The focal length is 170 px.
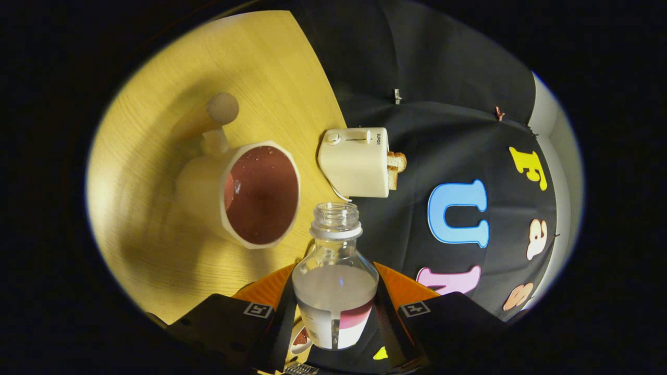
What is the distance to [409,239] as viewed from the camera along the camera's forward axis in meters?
0.595

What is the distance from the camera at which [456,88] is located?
61.8 centimetres

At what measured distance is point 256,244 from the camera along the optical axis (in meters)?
0.098

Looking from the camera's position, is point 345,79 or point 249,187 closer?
point 249,187

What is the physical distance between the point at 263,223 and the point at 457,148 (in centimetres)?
91.9

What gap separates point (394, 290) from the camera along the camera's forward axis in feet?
0.293

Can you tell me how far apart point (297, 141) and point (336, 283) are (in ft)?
1.048

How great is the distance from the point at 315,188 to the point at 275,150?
0.295m

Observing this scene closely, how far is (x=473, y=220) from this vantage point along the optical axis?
1.747 ft

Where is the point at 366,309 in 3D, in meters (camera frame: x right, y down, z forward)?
(0.020, 0.092, 0.092)

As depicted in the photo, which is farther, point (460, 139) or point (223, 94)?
point (460, 139)

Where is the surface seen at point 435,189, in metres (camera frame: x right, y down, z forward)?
(0.418, -0.023, 0.644)

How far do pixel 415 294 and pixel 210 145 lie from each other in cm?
17.0

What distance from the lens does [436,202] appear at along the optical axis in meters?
0.620

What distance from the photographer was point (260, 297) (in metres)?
0.079

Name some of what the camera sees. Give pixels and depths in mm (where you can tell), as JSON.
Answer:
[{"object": "clear plastic bottle", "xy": [334, 271]}, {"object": "white cup", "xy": [250, 195], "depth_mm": 157}, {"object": "cream toaster", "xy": [356, 162], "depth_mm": 364}, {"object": "wooden table", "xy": [172, 157]}]

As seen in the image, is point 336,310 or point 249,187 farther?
point 249,187

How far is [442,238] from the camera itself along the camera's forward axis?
1.809 feet
